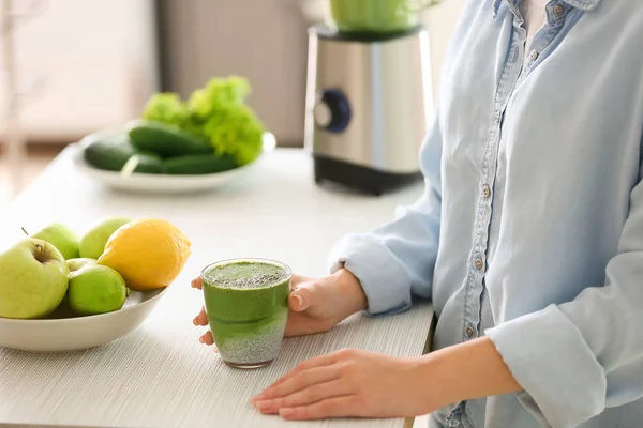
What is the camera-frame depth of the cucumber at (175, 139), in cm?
185.2
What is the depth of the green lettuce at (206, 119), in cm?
189.0
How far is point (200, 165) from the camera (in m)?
1.81
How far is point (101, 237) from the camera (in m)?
1.35
